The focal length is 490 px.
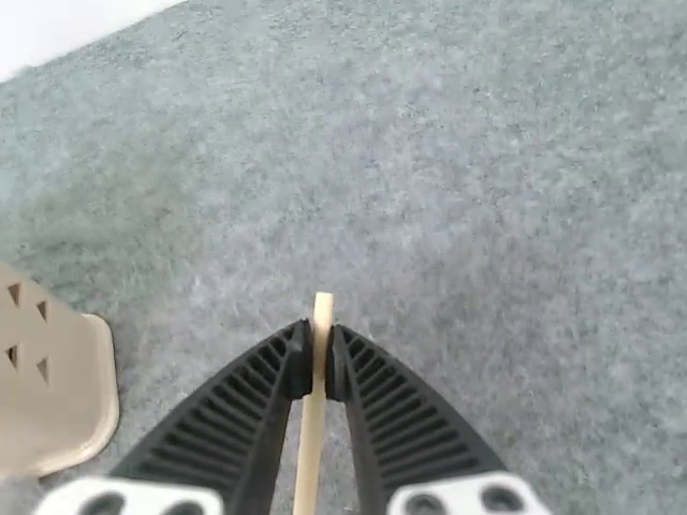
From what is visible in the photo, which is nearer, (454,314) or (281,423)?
(281,423)

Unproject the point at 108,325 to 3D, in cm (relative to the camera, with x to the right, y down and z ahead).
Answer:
(-11.6, 3.6, 24.8)

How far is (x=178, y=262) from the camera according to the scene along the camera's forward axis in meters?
0.26

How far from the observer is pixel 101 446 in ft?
0.70

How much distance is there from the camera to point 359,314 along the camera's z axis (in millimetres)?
223

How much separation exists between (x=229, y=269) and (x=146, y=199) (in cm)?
7.4

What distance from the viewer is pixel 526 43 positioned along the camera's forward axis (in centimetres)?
28.0

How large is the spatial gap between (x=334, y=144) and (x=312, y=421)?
17.2 centimetres

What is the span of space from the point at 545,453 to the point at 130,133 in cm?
28.6

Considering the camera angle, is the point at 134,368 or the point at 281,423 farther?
the point at 134,368

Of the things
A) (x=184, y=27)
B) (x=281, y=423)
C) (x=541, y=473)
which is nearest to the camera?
(x=281, y=423)

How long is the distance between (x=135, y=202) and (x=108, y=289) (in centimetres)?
5.3

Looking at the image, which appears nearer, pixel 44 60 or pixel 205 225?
pixel 205 225

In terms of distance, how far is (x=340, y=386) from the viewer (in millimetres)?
117

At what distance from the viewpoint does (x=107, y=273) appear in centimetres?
26.2

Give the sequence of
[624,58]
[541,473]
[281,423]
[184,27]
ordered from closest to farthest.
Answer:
[281,423] → [541,473] → [624,58] → [184,27]

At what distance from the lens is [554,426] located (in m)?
0.19

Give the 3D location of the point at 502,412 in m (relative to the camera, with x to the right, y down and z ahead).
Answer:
(0.065, 0.063, 0.193)

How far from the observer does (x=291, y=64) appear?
0.31 m

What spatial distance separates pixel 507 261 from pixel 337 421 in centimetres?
10.2

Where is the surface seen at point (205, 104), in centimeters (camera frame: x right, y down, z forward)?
(-8.4, -9.4, 30.7)

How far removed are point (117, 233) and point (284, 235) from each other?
9.8 cm

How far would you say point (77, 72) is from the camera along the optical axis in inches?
13.85
